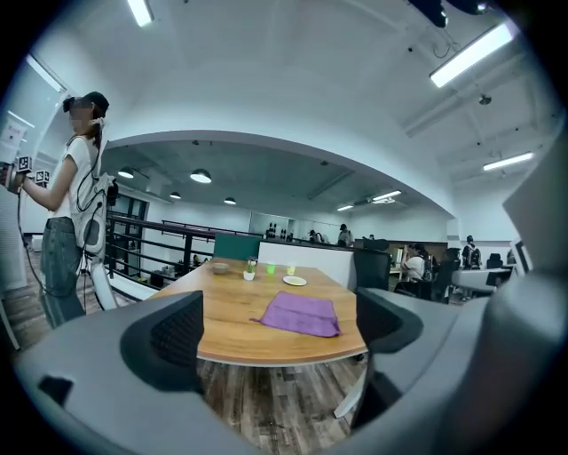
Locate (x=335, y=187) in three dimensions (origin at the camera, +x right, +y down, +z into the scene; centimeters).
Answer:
(204.4, -151.1, 488.6)

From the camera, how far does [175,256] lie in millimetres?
4692

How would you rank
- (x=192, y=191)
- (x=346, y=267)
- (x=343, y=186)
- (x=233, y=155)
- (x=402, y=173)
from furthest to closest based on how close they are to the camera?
1. (x=192, y=191)
2. (x=343, y=186)
3. (x=233, y=155)
4. (x=402, y=173)
5. (x=346, y=267)

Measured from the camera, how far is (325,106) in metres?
1.558

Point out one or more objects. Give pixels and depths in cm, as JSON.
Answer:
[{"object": "towel", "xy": [300, 314], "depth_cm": 48.5}]

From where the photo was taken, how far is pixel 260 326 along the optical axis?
1.260ft

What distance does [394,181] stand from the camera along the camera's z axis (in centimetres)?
182.5

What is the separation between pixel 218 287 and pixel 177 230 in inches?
42.67

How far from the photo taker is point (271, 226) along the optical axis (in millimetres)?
6112

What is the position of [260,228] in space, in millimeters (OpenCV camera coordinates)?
(-1049, 94, 6071)

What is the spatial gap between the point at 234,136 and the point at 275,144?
52.1 centimetres

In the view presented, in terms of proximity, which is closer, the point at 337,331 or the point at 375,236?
the point at 337,331

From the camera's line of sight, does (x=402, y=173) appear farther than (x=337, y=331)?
Yes

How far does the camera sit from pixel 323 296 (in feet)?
2.219

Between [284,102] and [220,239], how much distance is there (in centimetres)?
196.2

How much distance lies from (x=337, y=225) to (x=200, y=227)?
6384mm

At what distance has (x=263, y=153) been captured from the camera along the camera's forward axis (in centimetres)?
345.1

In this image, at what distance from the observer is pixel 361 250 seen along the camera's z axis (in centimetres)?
144.3
